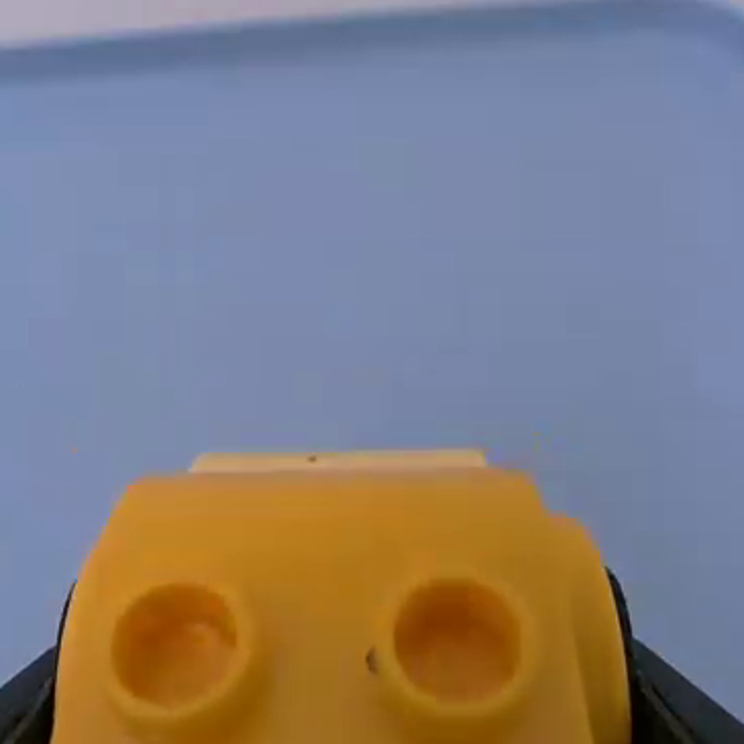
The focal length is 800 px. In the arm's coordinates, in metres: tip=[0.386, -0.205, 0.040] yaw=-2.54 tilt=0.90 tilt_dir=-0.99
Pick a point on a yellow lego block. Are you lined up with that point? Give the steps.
Yellow lego block: at (319, 563)
Going straight down, the gripper lands at: (346, 689)
Error right in the picture ≈ -0.002 m
Error up in the picture ≈ 0.009 m
Picture right, in the arm's axes = (cos(yaw), sin(yaw)) = (cos(-2.54), sin(-2.54)) = (-0.824, -0.566)
Picture up, in the arm's axes = (-sin(yaw), cos(yaw)) = (0.566, -0.824)
Move = error right × picture right + error up × picture up = -0.002 × (-0.824, -0.566) + 0.009 × (0.566, -0.824) = (0.007, -0.006) m
Goal = tip + move = (0.386, -0.205) + (0.007, -0.006) = (0.393, -0.211) m
Distance to move = √(0.007² + (-0.006)²) = 0.009 m
Lined up (within 0.02 m)? 0.009 < 0.02, so yes
